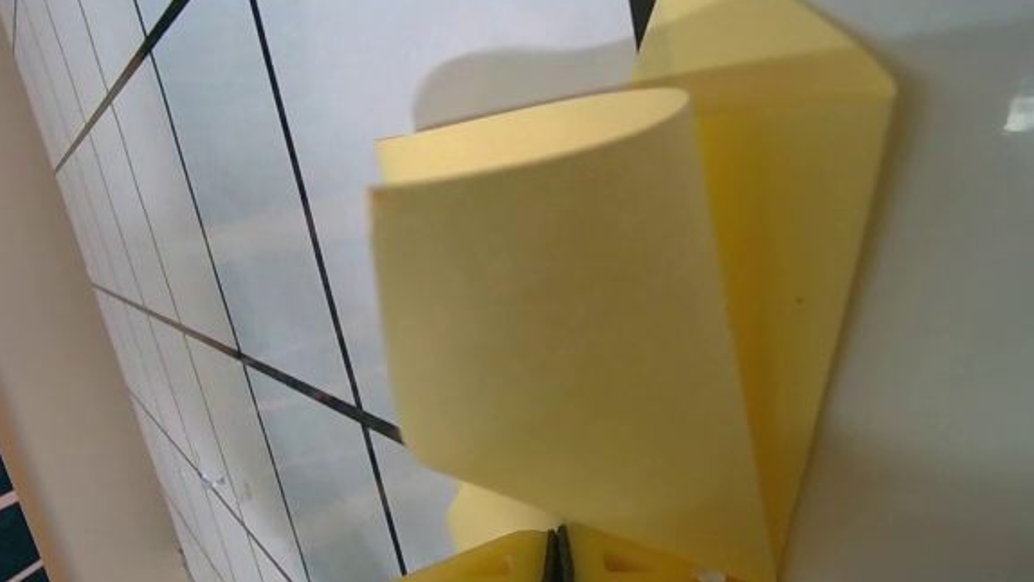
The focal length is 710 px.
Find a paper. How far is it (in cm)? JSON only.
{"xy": [564, 368], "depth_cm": 7.1}
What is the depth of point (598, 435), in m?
0.07
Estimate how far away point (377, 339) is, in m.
0.14
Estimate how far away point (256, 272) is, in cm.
19.0
